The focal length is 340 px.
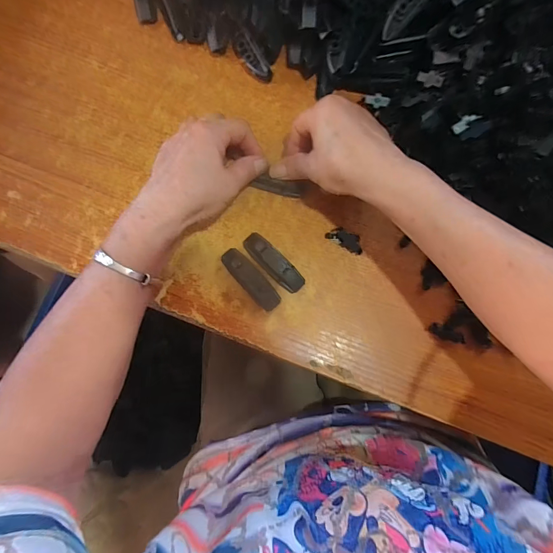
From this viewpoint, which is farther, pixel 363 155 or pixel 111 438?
pixel 111 438

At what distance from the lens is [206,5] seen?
361mm

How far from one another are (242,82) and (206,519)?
16.96 inches

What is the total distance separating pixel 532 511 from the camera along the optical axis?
0.683 feet

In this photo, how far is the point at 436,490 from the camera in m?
0.249

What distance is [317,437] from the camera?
14.02 inches

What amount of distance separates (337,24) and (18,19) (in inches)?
14.11

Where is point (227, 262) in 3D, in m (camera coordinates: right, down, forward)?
(-0.049, -0.014, 0.335)

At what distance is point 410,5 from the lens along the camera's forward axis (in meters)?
0.321

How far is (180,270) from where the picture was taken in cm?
34.0

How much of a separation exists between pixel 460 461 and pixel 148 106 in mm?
455

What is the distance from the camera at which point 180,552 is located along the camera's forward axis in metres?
0.239

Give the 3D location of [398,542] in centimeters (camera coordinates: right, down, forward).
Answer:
(7.3, 15.8, 20.0)

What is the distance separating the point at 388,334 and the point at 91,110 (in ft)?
1.302

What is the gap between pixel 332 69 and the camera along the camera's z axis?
1.109 ft

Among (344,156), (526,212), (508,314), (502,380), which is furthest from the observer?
(502,380)

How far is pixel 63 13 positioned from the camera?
1.259ft

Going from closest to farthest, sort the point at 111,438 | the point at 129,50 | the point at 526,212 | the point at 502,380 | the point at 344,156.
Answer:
the point at 344,156, the point at 526,212, the point at 502,380, the point at 129,50, the point at 111,438

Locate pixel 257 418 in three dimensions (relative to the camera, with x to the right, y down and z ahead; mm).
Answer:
(-22, 166, 391)

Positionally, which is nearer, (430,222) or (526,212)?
(430,222)

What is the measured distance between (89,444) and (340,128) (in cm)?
30.9

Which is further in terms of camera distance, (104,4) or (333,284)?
(104,4)

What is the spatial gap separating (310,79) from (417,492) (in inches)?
16.11
